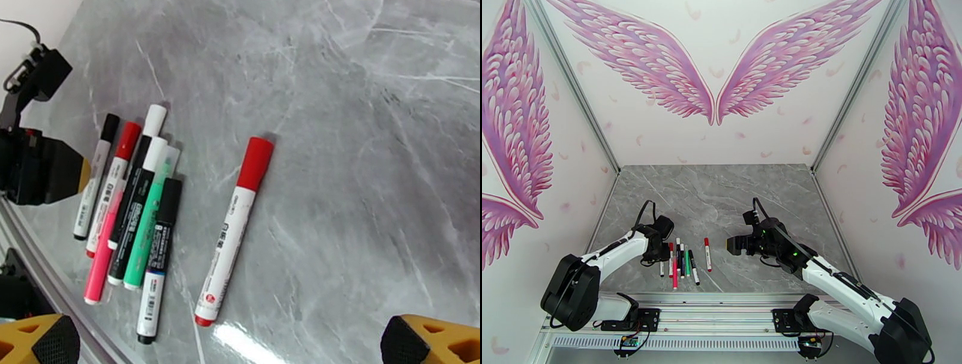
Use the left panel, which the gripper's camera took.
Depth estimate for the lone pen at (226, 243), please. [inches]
10.1
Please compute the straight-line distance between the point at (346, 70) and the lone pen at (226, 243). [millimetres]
154
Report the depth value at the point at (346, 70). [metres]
0.253
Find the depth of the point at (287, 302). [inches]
9.4
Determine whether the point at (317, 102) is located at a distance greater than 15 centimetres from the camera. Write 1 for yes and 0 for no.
1
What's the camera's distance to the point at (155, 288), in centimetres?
28.9
